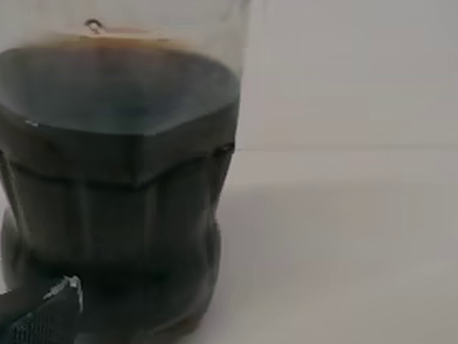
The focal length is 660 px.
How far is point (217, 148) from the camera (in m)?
0.163
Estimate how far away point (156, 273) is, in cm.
16.7
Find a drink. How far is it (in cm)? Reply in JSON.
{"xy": [111, 133], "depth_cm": 14.0}
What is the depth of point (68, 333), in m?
0.097
